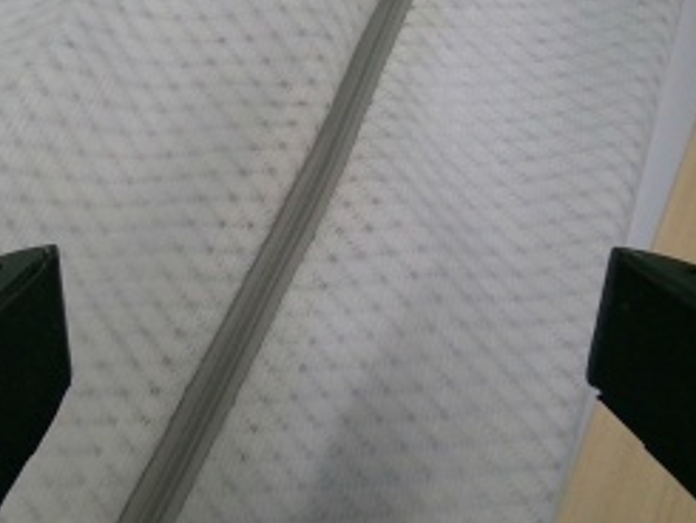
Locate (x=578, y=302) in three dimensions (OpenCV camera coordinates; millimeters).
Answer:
(59, 11, 166)

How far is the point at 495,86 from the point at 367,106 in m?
0.039

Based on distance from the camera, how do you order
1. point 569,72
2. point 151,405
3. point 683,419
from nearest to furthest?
point 683,419, point 151,405, point 569,72

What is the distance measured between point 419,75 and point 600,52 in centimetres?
5.8

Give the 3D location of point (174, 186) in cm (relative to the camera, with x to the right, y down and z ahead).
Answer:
(-4.4, -1.9, 15.2)

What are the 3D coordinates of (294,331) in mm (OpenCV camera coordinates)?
(-13, 17, 148)

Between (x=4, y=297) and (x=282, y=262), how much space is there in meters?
0.078

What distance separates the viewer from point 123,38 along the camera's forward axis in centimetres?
16.2

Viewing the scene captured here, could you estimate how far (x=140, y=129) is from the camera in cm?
15.6

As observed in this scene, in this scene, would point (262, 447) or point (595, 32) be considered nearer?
point (262, 447)

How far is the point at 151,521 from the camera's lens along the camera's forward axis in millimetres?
127

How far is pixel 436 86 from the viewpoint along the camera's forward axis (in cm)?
18.0

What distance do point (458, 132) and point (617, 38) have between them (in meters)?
0.064

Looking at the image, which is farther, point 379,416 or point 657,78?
point 657,78

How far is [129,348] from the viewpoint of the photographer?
13.7 centimetres

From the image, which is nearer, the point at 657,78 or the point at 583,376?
the point at 583,376

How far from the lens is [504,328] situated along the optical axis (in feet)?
0.517

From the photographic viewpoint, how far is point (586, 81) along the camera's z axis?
19.1cm

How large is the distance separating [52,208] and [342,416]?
3.39 inches

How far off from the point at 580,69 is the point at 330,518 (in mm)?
146

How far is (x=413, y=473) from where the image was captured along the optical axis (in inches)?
5.58

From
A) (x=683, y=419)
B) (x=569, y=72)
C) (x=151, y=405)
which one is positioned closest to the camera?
(x=683, y=419)

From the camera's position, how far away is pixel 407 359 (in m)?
0.150
